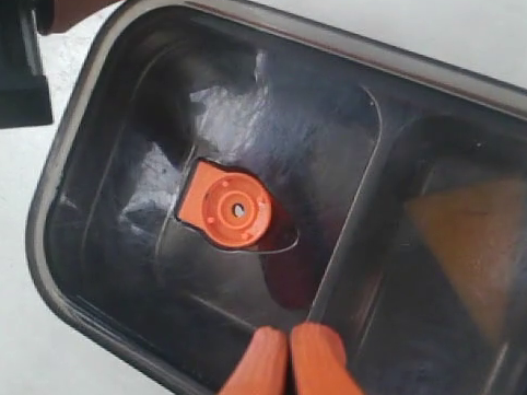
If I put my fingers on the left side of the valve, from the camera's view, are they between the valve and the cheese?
no

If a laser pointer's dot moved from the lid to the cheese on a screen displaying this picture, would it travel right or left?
right

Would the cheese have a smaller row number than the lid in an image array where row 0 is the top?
no

